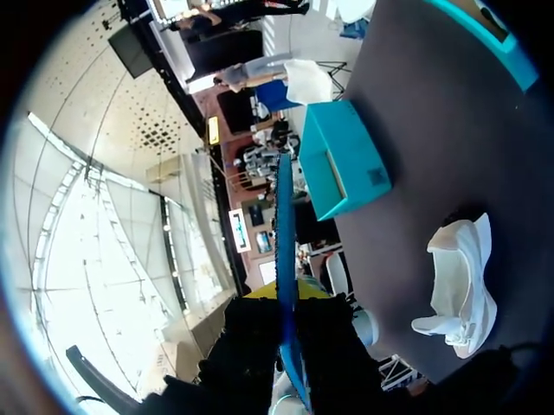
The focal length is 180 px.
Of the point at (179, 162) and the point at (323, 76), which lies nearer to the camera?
The point at (323, 76)
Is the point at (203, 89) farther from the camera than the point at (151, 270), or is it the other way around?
The point at (203, 89)
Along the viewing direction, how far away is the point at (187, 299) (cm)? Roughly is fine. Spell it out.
Five hundred two centimetres
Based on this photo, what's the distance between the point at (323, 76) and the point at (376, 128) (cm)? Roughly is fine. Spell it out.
One hundred twenty-one centimetres
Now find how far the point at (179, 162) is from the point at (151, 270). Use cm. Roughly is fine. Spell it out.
Three hundred ninety-six centimetres
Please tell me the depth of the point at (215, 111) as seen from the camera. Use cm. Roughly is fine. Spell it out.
Five hundred eighty-one centimetres
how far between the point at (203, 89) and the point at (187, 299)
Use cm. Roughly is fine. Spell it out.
Seven hundred forty-four centimetres
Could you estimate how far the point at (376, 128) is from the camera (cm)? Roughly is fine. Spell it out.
Forty centimetres
